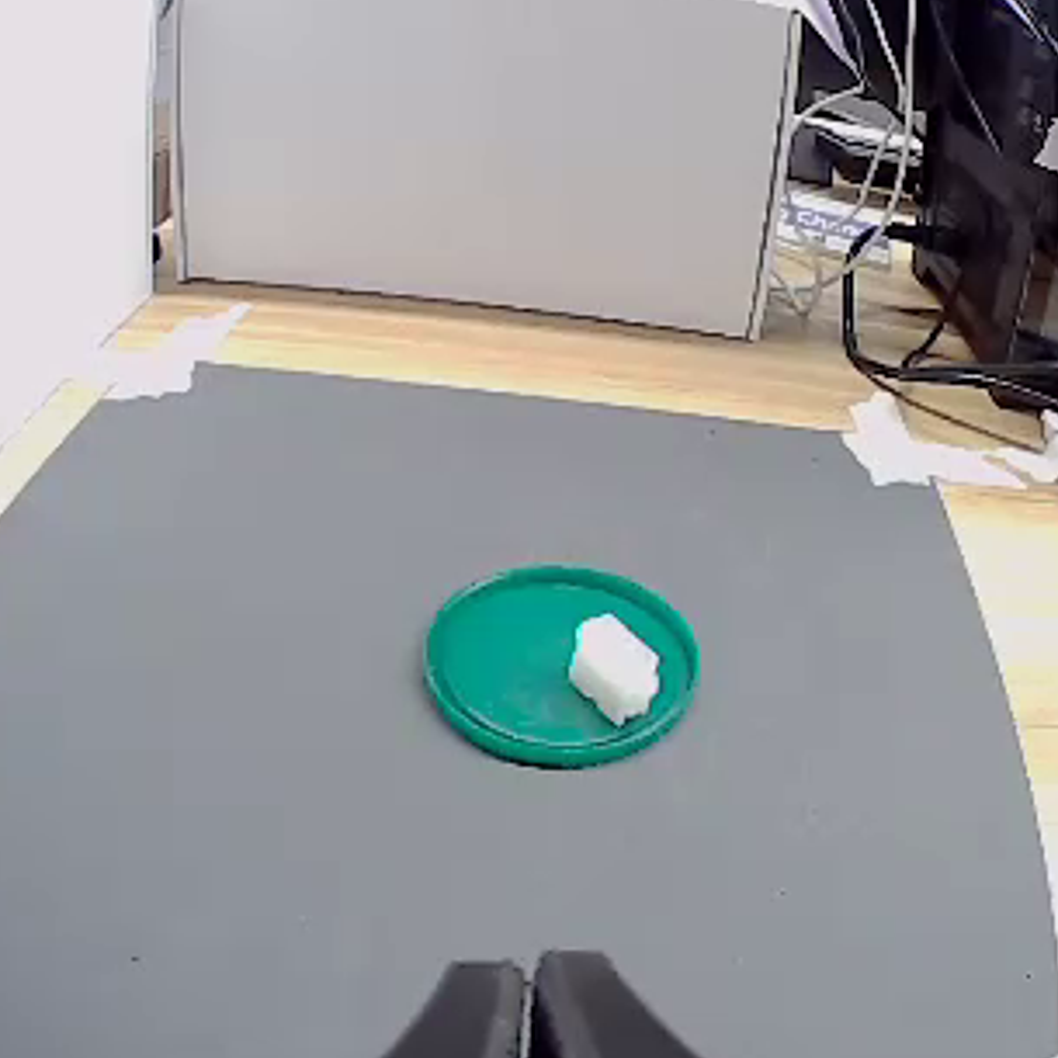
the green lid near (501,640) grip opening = 0.084 m
